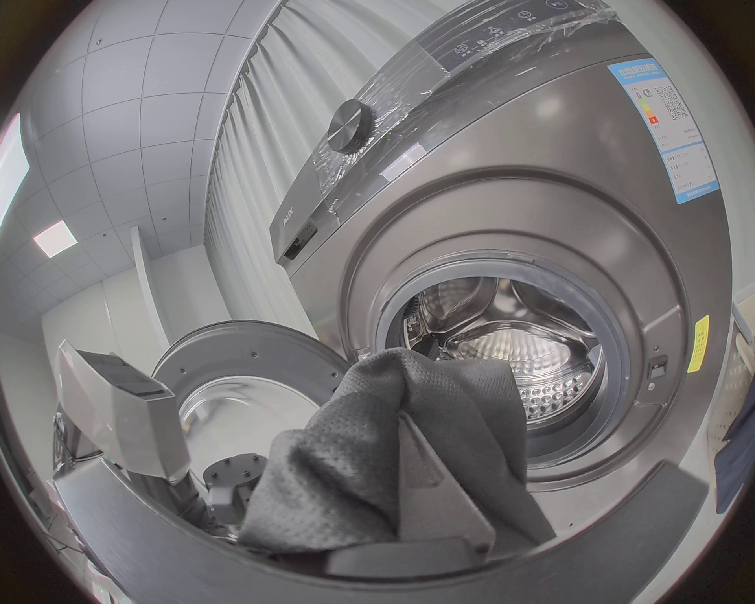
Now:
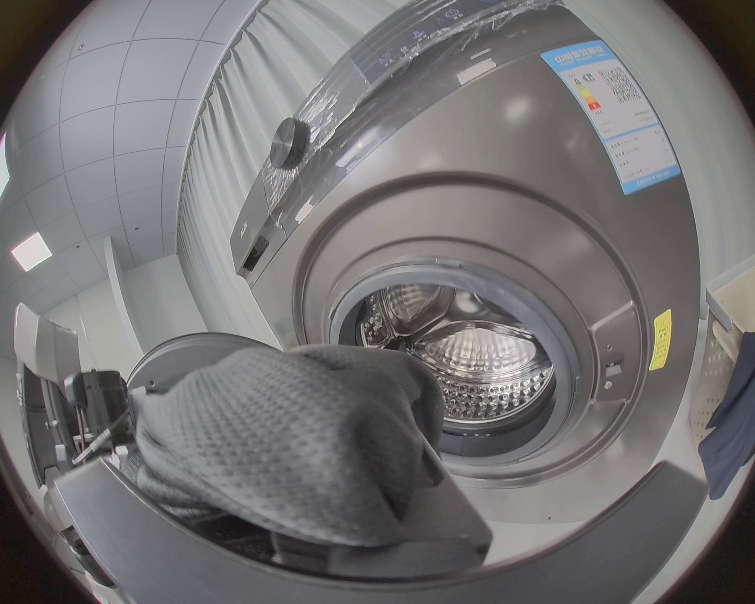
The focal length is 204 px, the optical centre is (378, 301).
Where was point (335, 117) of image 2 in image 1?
[407, 102]
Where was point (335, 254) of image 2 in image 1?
[394, 243]
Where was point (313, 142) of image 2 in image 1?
[379, 126]
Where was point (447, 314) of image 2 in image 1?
[484, 313]
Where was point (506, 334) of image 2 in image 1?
[540, 336]
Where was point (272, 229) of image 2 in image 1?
[324, 215]
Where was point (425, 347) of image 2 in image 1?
[457, 345]
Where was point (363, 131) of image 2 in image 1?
[437, 118]
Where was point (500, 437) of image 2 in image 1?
[538, 439]
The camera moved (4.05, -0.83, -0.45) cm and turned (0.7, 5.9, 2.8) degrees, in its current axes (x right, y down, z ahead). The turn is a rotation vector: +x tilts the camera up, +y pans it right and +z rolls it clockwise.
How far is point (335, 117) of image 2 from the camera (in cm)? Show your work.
Match in image 1: (407, 102)
Lens distortion: too large to triangulate
Depth by eye: about 14.1 cm
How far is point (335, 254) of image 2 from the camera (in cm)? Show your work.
Match in image 1: (394, 243)
Lens distortion: small
Without the rotation = (394, 243) rotated by (-0.7, -5.9, -2.8) degrees = (370, 246)
Disparity in x = 370 - 335 = 35 px
Pixels from centre = 370 - 378 = -8 px
Depth = (focal length * move right - pixels from centre * move ahead) / disparity = (204 * 4.05 - (-8) * (-0.45)) / 35 = (826.2 - 3.6) / 35 = 822.6 / 35 = 23.5 cm
